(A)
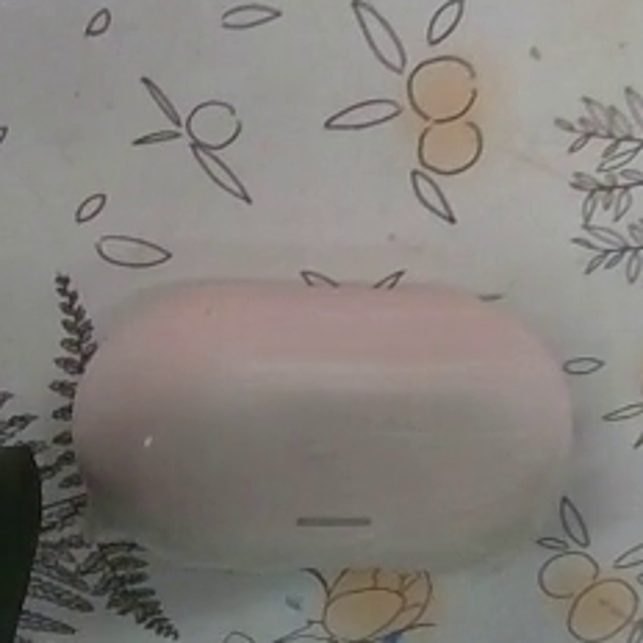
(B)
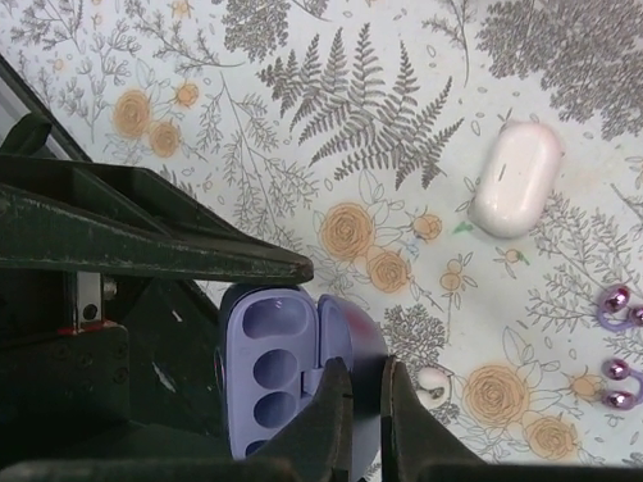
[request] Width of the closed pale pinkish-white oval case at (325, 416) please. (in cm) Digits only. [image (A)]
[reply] 3.8
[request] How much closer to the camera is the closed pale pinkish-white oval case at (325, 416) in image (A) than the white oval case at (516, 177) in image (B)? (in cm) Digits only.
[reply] 14.5
